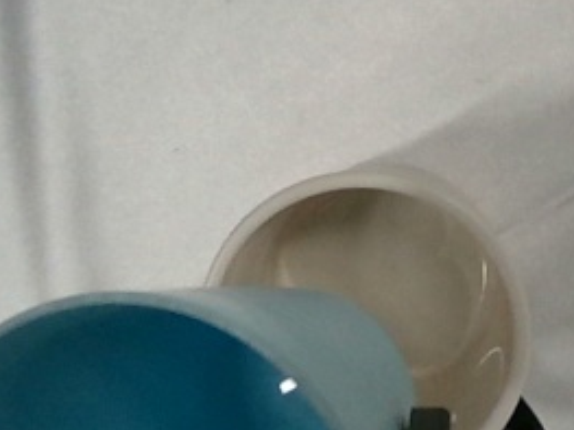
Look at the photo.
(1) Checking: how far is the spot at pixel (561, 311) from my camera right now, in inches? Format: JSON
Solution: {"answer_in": 12.4}
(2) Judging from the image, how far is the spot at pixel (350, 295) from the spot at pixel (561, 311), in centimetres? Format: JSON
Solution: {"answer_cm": 8.1}
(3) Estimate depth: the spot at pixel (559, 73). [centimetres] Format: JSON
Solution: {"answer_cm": 30.2}
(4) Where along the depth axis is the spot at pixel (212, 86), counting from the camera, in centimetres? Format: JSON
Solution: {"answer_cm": 33.0}
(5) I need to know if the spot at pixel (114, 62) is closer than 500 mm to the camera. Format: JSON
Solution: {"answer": true}
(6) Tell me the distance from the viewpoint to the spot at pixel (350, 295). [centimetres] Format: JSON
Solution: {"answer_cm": 32.6}
